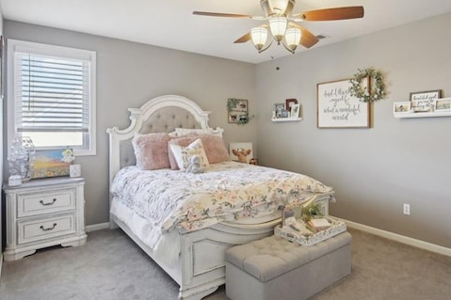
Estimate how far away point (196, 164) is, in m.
3.236
